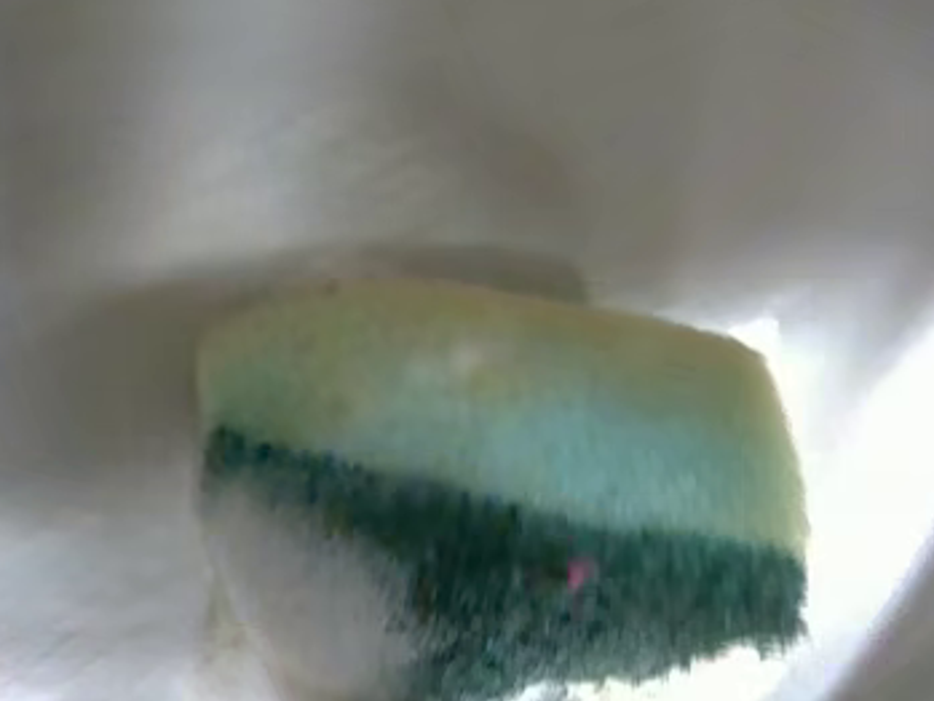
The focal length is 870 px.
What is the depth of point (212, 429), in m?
0.083
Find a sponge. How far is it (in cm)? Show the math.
Position in the image: (507, 520)
Edge pixels: (501, 295), (501, 696)
Span in pixels = 696 - 295 = 401 px
True span ≈ 3.9 cm
Distance = focal length × true span / span in pixels = 870 × 3.9 / 401 = 8.5 cm
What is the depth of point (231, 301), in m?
0.081
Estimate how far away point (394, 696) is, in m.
0.082
